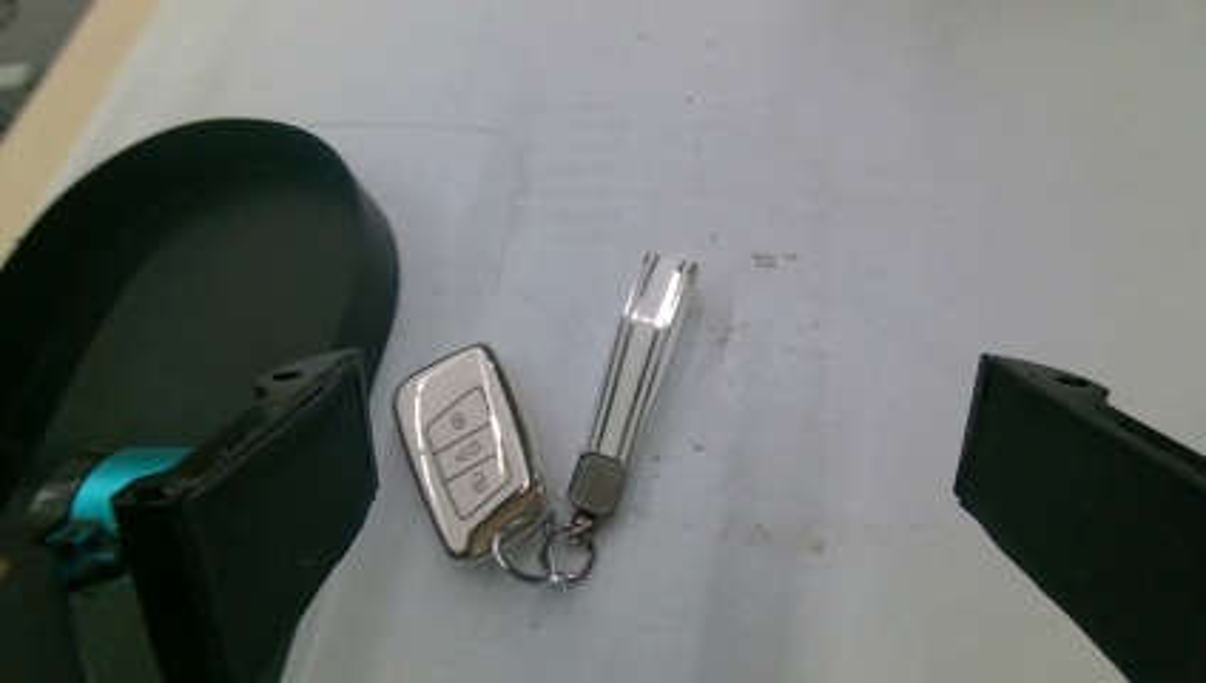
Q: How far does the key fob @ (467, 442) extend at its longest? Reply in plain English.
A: I make the key fob @ (467, 442) about 0.063 meters.
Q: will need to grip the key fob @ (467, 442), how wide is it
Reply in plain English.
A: Around 0.037 meters across.
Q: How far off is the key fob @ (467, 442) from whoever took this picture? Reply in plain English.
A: 0.198 meters or so.
